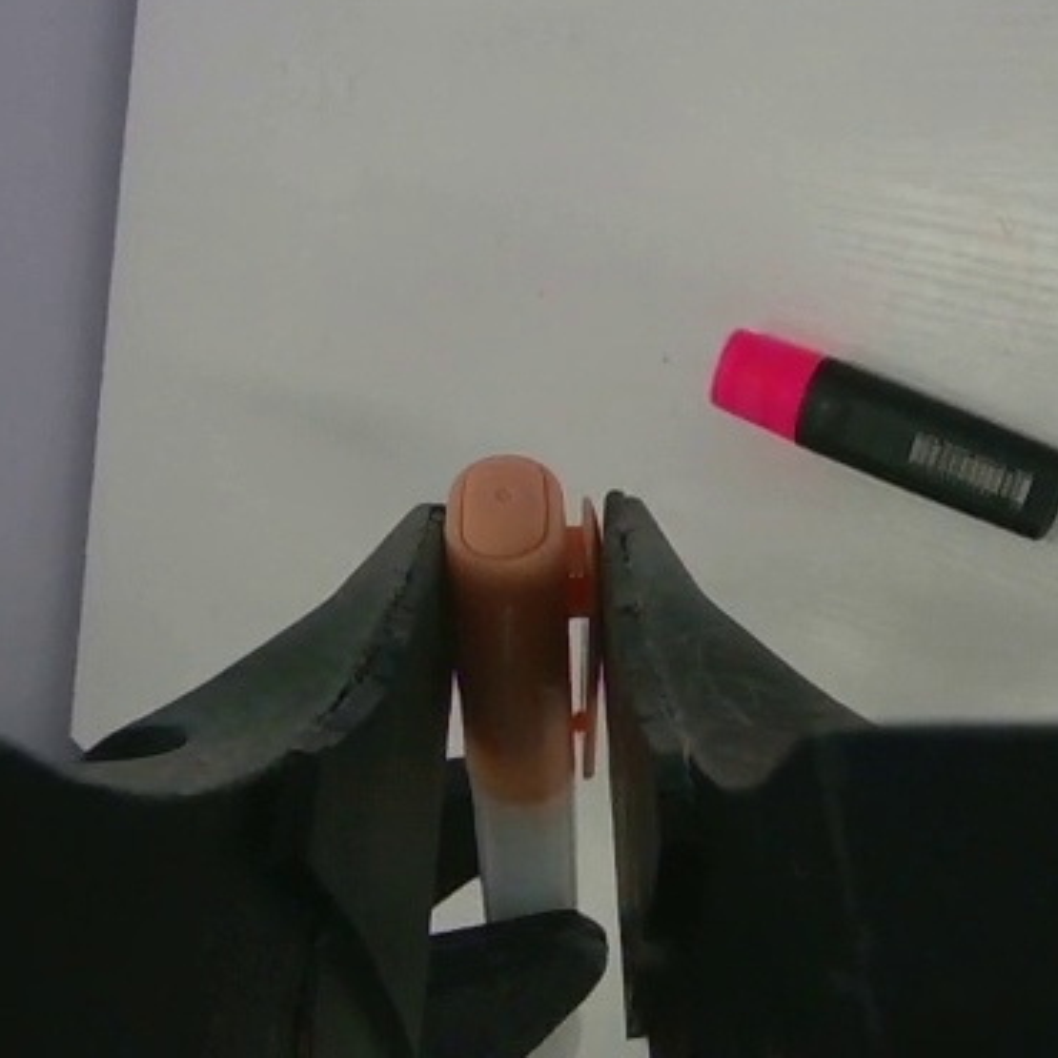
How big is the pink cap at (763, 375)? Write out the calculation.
True size ≈ 2.5 cm
Opposite edges: (748, 417), (777, 339)
Size in the image = √((777 − 748)² + (417 − 339)²) = 83 px
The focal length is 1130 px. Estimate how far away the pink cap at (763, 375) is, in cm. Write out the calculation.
Distance from the camera = focal length × true size / size in the image = 1130 × 2.5 / 83 = 34.0 cm
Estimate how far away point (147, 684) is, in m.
0.610
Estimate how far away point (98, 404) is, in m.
0.649
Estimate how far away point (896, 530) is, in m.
0.321
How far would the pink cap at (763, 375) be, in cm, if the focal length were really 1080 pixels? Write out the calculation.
Distance from the camera = focal length × true size / size in the image = 1080 × 2.5 / 83 = 32.5 cm
